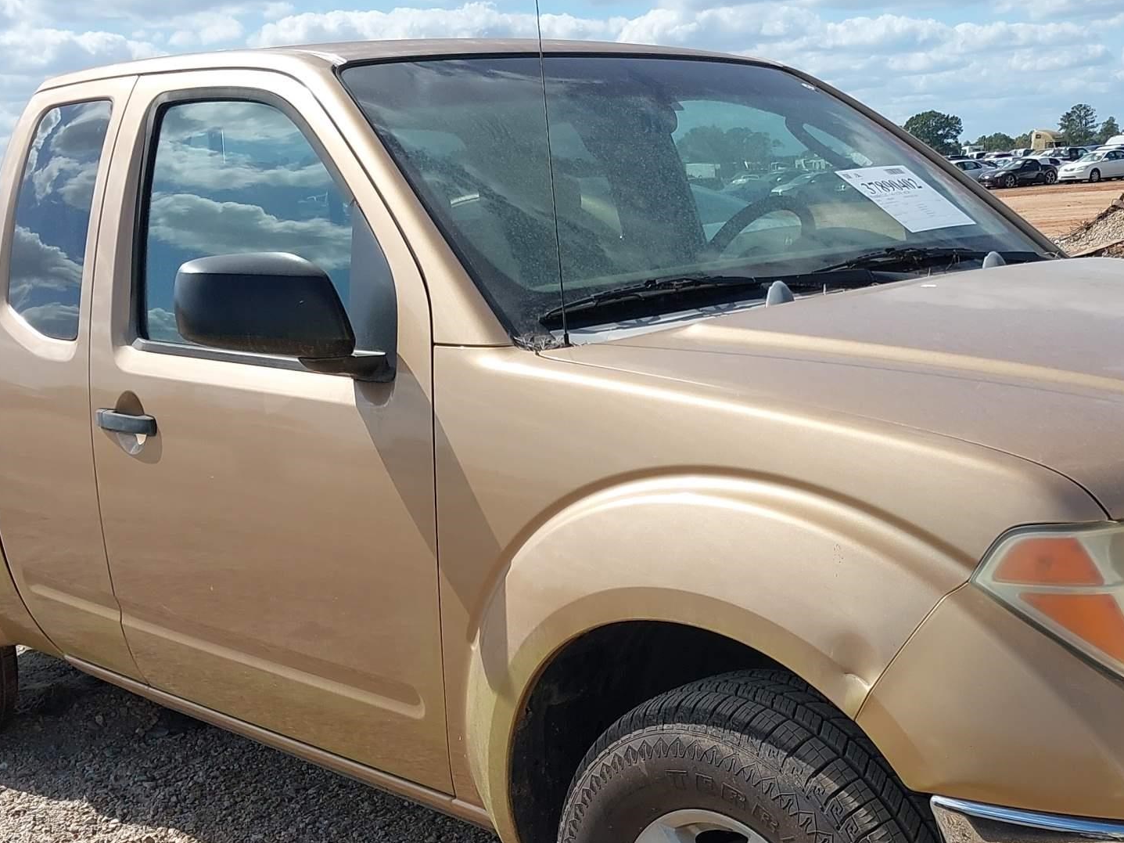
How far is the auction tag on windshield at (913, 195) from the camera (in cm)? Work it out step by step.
Edge pixels: (836, 171), (973, 224)
Physical size ≈ 32.7 cm
Size in pixels = √((973 − 836)² + (224 − 171)²) = 147 px
Focal length ≈ 1600 px
Depth = focal length × physical size ÷ size in pixels = 1600 × 32.7 ÷ 147 = 355.9 cm
